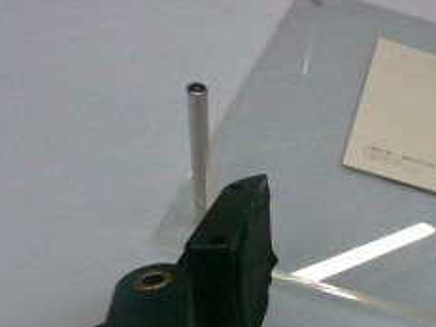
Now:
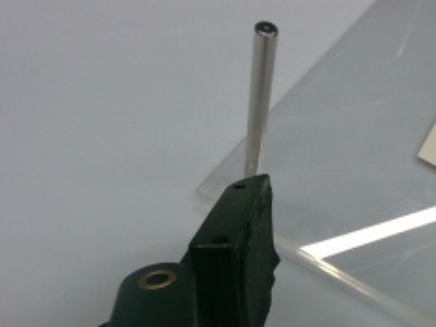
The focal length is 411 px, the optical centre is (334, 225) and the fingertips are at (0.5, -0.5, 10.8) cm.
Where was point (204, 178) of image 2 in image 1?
[162, 217]
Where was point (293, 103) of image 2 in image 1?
[226, 136]
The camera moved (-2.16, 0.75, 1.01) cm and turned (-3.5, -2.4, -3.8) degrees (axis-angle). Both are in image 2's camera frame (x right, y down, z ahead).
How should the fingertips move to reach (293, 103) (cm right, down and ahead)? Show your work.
Match in image 1: (226, 136)
Lens distortion: small
With the camera's turn undone = (226, 136) rotated by (3.5, 2.4, 3.8) degrees = (250, 104)
Parallax in x = 250 - 293 = -43 px
Pixels from centre = 250 - 334 = -84 px
Depth = (focal length * move right - pixels from centre * move ahead) / parallax = (411 * (-2.16) - (-84) * 1.01) / (-43) = (-887.76 - (-84.84)) / (-43) = -802.92 / (-43) = 18.7 cm
Right of the camera = (x - centre x) * depth / focal length = (293 - 334) * 18.7 / 411 = -1.9 cm
Down from the camera = (y - centre y) * depth / focal length = (103 - 225) * 18.7 / 411 = -5.6 cm
From the fingertips = (right, down, depth) - fingertips = (-1.9, -5.6, 18.7) - (0.5, -0.5, 10.8) = (-2.4, -5.1, 7.9) cm
Between the fingers? no
